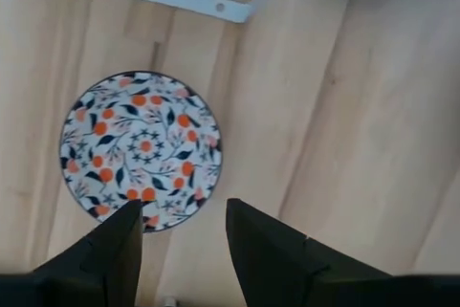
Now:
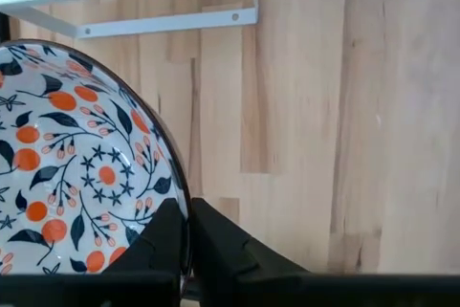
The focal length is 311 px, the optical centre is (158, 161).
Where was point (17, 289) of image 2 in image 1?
on the gripper
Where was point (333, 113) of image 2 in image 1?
[294, 149]
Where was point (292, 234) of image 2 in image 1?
[220, 267]
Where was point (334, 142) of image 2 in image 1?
[287, 180]
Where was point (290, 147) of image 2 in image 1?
[242, 175]
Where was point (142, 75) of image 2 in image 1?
[86, 43]
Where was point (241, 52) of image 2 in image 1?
[216, 52]
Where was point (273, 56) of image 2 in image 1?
[251, 69]
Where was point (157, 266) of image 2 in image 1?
on the gripper
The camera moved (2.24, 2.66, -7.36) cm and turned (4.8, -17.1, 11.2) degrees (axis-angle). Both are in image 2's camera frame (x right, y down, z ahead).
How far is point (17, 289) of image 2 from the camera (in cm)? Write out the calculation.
In image 1: it moves with the camera, so can't triangulate
Estimated depth ≈ 3.5 cm
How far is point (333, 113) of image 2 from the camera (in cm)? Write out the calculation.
In image 1: (294, 149)
Lens distortion: small
With the camera's turn undone = (294, 149) rotated by (-4.8, 17.1, -11.2) degrees = (420, 133)
Shift in x = 420 - 333 = 87 px
Pixels from centre = 420 - 158 = 262 px
Depth = (focal length * move right - pixels from centre * move ahead) / shift = (311 * 2.24 - 262 * (-7.36)) / 87 = (696.64 - (-1928.32)) / 87 = 2624.96 / 87 = 30.2 cm
